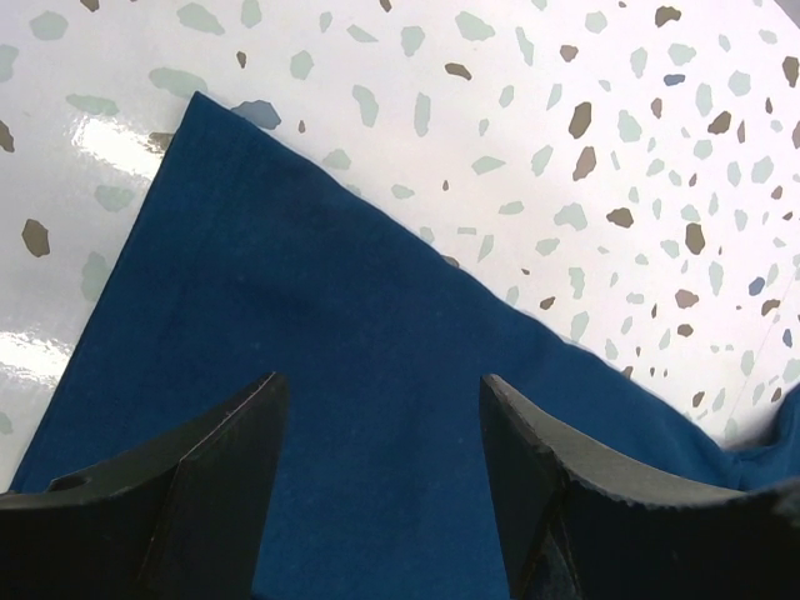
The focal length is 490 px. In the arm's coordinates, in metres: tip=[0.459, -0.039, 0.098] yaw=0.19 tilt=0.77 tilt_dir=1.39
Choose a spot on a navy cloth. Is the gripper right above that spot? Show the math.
Navy cloth: at (311, 311)
Going straight down, the gripper lands at: (327, 333)
Offset right in the image ~ -0.007 m
Offset up in the image ~ 0.011 m
Image right, in the arm's axes = (cos(yaw), sin(yaw)) = (cos(0.19), sin(0.19)) = (0.982, 0.189)
Image up, in the arm's axes = (-sin(yaw), cos(yaw)) = (-0.189, 0.982)
Move = offset right * image right + offset up * image up = -0.007 * (0.982, 0.189) + 0.011 * (-0.189, 0.982) = (-0.009, 0.009) m
Target = tip + move = (0.459, -0.039) + (-0.009, 0.009) = (0.450, -0.030) m
Distance to move = sqrt((-0.009)**2 + 0.009**2) = 0.013 m
Lined up (within 0.02 m)? 0.013 < 0.02, so yes
